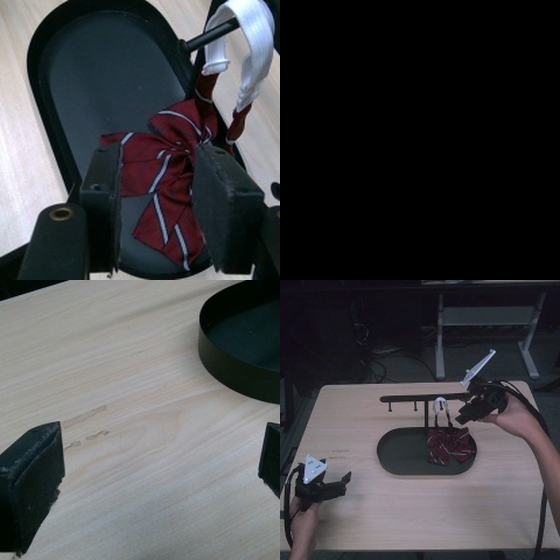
From where the camera stands, is the spot at pixel 149,83 or the spot at pixel 202,268 closer?
The spot at pixel 202,268
ok so the black oval tray at pixel 107,64 and the spot at pixel 265,53, which one is further away from the camera in this shot
The black oval tray at pixel 107,64
I want to know how far the spot at pixel 129,73 is from the camera. [cm] A rough figure will do. Spell it out.
Thirty-two centimetres
Can you tell how far the spot at pixel 169,209 is from the camera, in cm? A rough figure will do. Spell it out.
Twenty-seven centimetres
